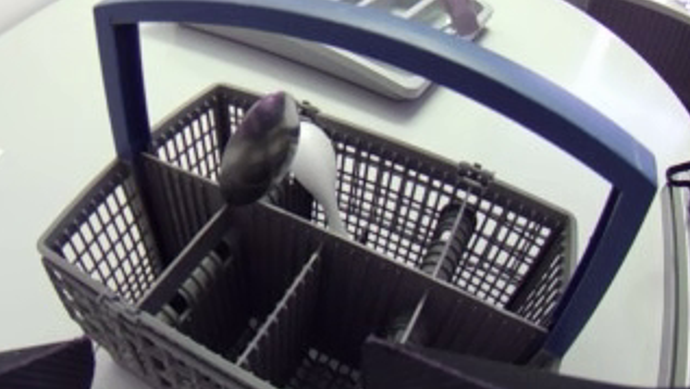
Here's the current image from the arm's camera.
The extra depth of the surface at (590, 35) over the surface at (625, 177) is 56.5 cm.
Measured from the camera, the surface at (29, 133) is 42.1 cm away.
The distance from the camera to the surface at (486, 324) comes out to 20.0 cm.
